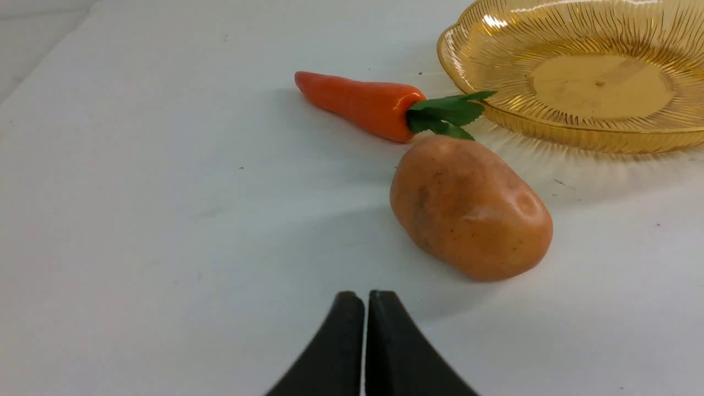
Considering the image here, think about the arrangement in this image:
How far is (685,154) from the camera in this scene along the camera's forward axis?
325 millimetres

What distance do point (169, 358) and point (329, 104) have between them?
0.228 meters

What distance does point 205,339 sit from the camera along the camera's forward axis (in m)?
0.261

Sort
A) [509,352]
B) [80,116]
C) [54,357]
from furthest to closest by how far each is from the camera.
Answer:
[80,116]
[54,357]
[509,352]

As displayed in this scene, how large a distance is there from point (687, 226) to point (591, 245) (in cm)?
5.6

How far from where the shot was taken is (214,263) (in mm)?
301

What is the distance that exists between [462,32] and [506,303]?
0.250 metres

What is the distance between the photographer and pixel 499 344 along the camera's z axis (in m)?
0.238

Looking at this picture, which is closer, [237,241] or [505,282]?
[505,282]

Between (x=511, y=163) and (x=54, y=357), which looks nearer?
(x=54, y=357)

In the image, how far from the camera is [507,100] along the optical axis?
1.257 ft

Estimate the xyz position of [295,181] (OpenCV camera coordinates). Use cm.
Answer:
(-4.2, -1.6, 35.3)

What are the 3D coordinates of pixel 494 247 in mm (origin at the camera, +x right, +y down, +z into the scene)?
(66, 21, 234)

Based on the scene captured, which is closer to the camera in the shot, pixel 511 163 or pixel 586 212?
pixel 586 212

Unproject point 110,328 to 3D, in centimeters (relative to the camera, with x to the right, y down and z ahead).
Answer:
(-13.4, 6.8, 27.4)

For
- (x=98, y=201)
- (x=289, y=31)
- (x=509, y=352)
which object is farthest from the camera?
(x=289, y=31)

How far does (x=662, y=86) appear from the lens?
38.5 centimetres

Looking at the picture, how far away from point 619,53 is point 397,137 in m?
0.220

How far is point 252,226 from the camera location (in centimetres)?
32.3

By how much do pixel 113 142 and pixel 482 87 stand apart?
1.012 ft

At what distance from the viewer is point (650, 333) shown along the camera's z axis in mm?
234

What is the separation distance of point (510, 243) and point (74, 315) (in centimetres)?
24.3

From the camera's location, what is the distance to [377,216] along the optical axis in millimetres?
315
